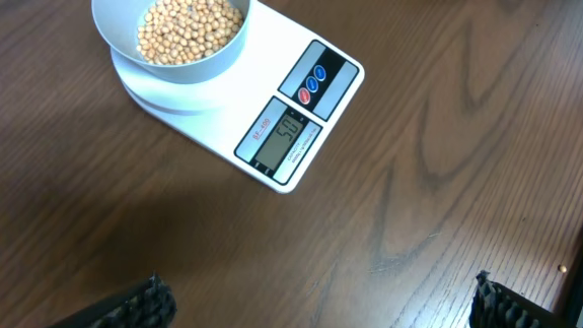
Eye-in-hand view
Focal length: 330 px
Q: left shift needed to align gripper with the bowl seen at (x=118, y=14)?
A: Yes
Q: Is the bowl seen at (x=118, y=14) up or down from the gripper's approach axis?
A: Up
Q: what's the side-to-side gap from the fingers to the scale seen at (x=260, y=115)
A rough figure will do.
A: 6 cm to the left
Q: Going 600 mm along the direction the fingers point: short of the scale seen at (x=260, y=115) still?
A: No
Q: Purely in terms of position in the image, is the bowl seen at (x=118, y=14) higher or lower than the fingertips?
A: Higher
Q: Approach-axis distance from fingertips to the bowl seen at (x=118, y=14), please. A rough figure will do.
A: Approx. 22 cm
